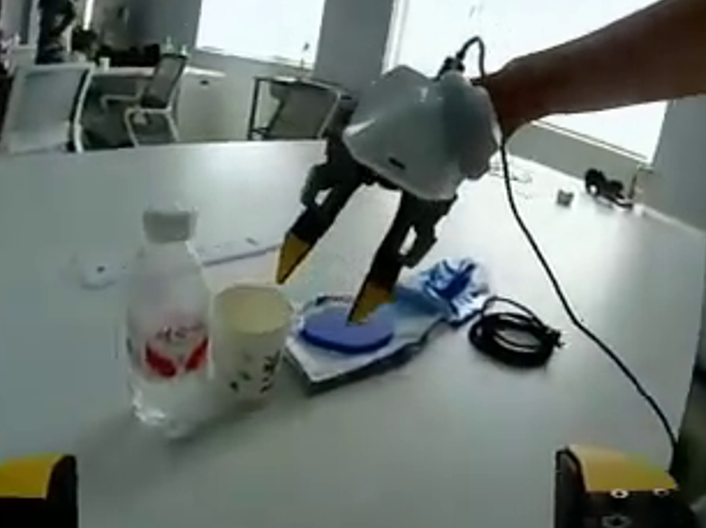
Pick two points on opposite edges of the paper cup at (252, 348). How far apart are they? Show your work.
Real span ≈ 9.8 cm
Endpoints: (252, 283), (252, 399)
Span in the image = 399 - 283 = 116 px
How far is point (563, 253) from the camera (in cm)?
89.9
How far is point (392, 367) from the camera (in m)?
0.475
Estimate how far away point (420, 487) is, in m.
0.332
